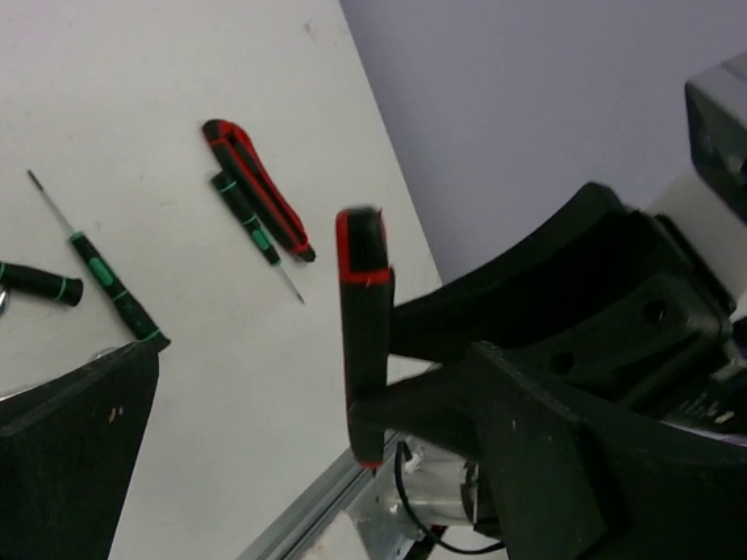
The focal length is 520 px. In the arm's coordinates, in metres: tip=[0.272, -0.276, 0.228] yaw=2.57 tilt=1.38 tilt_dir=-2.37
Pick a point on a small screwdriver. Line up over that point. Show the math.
Small screwdriver: at (250, 220)
Going straight down, the gripper lands at: (16, 428)
Gap right in the picture: about 0.147 m
Gap up in the picture: about 0.195 m
Picture right, in the arm's axes = (cos(yaw), sin(yaw)) = (cos(2.57), sin(2.57)) = (-0.841, 0.541)
Picture up, in the arm's axes = (-sin(yaw), cos(yaw)) = (-0.541, -0.841)
Move = gap right * picture right + gap up * picture up = 0.147 * (-0.841, 0.541) + 0.195 * (-0.541, -0.841) = (-0.229, -0.084) m
Target = tip + move = (0.272, -0.276) + (-0.229, -0.084) = (0.043, -0.360) m
Length of the move = sqrt((-0.229)^2 + (-0.084)^2) = 0.244 m
Lined up to begin with (within 0.02 m)? 0.244 >= 0.02, so no
